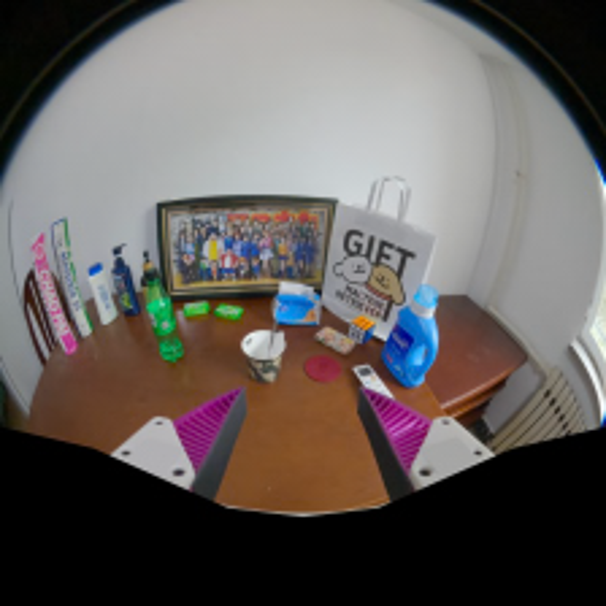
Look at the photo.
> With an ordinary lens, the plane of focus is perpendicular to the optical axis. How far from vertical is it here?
32°
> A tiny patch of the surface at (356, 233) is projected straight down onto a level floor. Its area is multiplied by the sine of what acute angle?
2°
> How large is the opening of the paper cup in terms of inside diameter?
86 mm
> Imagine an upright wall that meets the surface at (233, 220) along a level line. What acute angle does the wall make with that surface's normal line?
76°
